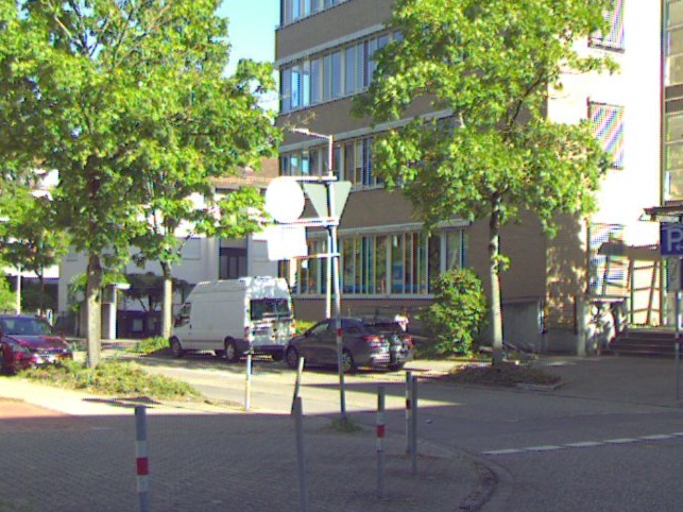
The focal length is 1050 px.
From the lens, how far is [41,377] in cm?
1950

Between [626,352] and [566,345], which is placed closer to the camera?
[626,352]

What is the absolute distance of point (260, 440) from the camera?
11.6 metres

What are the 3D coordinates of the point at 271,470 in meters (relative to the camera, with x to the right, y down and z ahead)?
(-0.65, 1.87, 9.47)

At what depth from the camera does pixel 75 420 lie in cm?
1274

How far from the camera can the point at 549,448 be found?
1184 centimetres

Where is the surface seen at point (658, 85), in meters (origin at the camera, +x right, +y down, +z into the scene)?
(10.42, -5.46, 36.72)

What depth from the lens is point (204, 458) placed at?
10030 mm

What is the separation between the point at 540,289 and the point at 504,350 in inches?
193

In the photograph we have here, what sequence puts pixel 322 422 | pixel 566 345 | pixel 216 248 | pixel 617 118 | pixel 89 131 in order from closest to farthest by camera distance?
pixel 322 422
pixel 89 131
pixel 566 345
pixel 617 118
pixel 216 248

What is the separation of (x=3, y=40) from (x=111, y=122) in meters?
2.57

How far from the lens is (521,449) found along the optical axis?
38.1 feet

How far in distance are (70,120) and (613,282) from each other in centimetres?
2120

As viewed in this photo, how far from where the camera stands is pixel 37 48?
17.0 meters

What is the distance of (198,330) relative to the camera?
113 feet

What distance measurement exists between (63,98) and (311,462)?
34.7 feet

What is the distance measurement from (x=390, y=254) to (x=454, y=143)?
17.0 metres

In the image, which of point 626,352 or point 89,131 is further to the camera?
point 626,352

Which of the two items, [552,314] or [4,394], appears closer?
[4,394]

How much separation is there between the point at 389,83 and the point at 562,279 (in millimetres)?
12702

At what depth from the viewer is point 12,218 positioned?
4956cm

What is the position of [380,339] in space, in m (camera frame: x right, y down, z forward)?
(0.95, 2.11, 27.62)

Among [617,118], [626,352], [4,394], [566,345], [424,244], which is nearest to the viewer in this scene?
[4,394]
